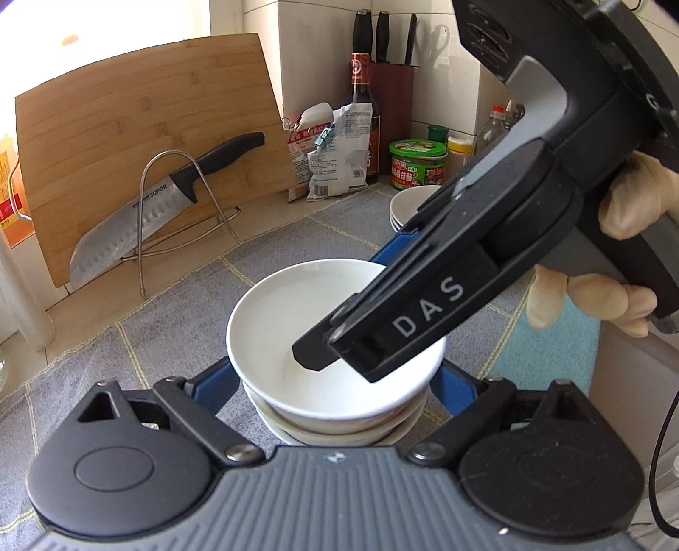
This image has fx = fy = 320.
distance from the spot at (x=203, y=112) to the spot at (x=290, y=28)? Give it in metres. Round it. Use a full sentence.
The distance separating the spot at (x=203, y=112) and the spot at (x=290, y=28) is roughly 0.25 m.

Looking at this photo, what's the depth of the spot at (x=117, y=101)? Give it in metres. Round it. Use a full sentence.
The distance between the lens and the spot at (x=117, y=101) is 0.26 m.

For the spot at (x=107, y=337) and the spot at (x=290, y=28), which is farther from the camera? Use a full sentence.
Between the spot at (x=107, y=337) and the spot at (x=290, y=28), the one lying at greater depth is the spot at (x=290, y=28).

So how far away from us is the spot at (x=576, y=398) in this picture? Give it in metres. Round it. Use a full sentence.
The estimated depth of the spot at (x=576, y=398) from the camera is 0.07 m.

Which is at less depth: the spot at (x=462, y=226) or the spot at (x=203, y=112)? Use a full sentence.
Checking the spot at (x=462, y=226) against the spot at (x=203, y=112), the one with less depth is the spot at (x=462, y=226).

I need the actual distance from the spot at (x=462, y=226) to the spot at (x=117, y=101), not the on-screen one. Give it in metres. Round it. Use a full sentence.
The distance separating the spot at (x=462, y=226) and the spot at (x=117, y=101) is roughly 0.40 m.

